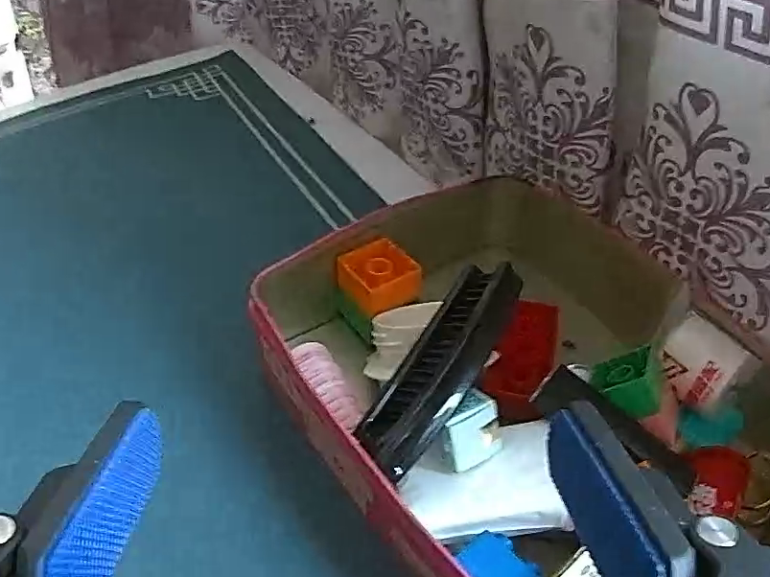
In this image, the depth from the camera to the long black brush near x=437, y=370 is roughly 8.6 inches.
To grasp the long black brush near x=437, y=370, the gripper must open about 1.2 inches.
